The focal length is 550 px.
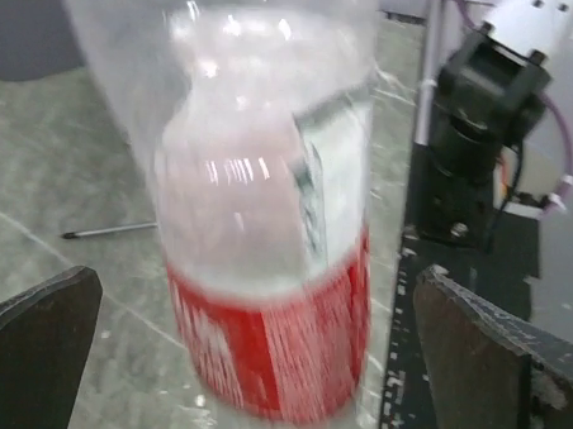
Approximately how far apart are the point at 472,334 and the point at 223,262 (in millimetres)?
60

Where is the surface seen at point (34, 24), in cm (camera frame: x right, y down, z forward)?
(-25.4, -19.2, 54.5)

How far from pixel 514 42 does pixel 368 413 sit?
307 mm

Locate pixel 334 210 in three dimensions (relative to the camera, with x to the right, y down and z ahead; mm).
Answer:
(12, -1, 140)

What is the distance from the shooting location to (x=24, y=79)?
593 mm

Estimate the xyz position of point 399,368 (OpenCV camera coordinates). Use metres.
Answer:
(0.090, 0.122, 0.434)

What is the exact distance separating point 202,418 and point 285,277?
30.9 centimetres

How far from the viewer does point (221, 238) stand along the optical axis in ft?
0.446

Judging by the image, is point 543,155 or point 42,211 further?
point 543,155

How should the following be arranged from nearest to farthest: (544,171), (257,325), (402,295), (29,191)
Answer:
(257,325)
(402,295)
(29,191)
(544,171)

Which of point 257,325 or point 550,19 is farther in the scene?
point 550,19

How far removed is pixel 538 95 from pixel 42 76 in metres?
0.501

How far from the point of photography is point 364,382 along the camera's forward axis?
1.401ft

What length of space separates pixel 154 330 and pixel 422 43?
0.473 meters

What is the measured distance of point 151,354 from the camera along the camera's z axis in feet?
1.406

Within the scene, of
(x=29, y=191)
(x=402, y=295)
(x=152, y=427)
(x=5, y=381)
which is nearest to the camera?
(x=5, y=381)

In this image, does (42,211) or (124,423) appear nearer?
(124,423)

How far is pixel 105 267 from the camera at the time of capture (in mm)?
470

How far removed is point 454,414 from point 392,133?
489mm

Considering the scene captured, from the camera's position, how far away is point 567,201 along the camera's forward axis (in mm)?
539

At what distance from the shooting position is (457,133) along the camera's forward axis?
49.4 cm

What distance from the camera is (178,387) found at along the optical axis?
0.415 meters

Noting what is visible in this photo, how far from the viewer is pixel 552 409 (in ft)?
0.247
